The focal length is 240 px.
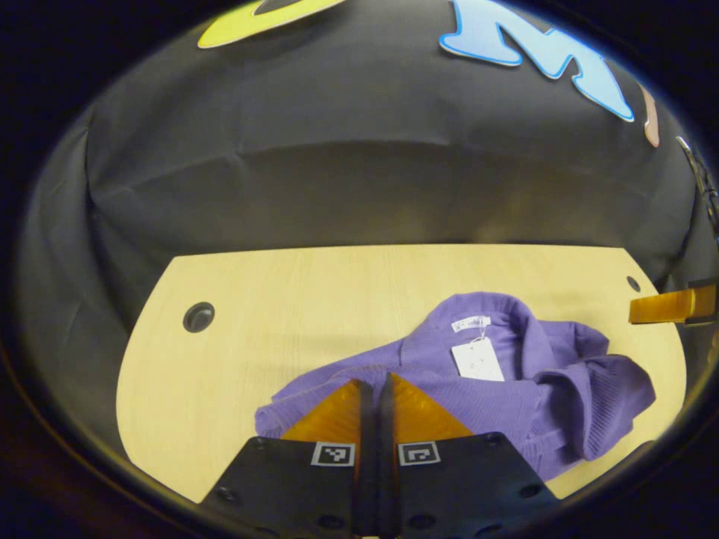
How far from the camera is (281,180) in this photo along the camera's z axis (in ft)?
1.04

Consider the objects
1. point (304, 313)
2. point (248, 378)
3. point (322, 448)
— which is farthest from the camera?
point (304, 313)

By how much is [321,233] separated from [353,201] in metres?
0.09

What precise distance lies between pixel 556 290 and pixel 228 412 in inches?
21.11

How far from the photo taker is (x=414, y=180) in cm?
32.3

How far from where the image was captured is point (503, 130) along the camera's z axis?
9.67 inches

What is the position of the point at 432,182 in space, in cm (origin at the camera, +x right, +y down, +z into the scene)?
(10.7, -14.9, 32.5)

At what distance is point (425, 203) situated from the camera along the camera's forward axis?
1.165ft

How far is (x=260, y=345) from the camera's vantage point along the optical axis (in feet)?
0.90

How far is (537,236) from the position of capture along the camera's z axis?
401mm

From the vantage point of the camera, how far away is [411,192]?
0.34 metres

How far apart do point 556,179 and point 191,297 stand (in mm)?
696

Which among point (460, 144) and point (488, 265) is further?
point (488, 265)

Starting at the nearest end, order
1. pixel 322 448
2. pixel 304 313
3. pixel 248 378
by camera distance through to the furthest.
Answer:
pixel 322 448, pixel 248 378, pixel 304 313

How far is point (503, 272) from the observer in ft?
1.17

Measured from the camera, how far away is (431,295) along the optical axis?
1.078 feet

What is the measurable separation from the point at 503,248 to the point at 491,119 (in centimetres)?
28.0

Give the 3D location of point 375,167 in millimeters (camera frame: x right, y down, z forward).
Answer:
(20, -161, 305)

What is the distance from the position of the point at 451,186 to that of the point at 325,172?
0.19m

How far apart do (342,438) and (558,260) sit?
1.752 ft

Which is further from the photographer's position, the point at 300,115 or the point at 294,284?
the point at 294,284

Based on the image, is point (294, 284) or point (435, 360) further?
point (294, 284)

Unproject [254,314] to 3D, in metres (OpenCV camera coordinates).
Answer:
(-0.152, 0.071, 0.316)
